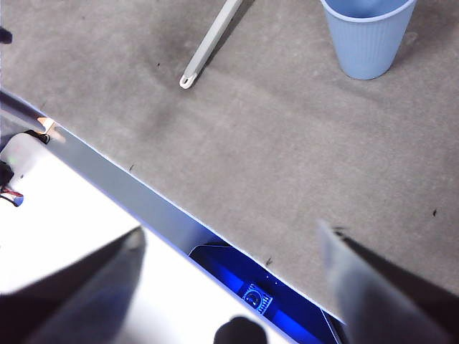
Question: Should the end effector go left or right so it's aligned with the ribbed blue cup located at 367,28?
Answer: right

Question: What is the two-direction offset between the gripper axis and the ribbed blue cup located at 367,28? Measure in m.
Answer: 0.112 m to the right / 0.086 m up

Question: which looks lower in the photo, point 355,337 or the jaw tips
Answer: point 355,337

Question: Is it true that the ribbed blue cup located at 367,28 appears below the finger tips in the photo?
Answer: no

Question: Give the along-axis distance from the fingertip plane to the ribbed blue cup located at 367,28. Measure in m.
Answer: 0.198 m

